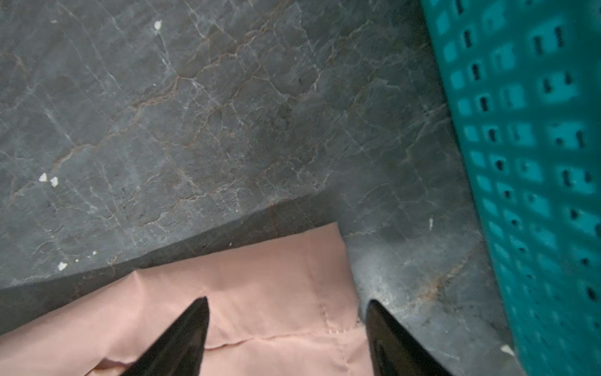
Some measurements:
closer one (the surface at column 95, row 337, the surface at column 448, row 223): the surface at column 448, row 223
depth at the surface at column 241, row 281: 12.2 centimetres
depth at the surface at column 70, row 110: 12.1 centimetres
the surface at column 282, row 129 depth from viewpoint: 11.4 centimetres
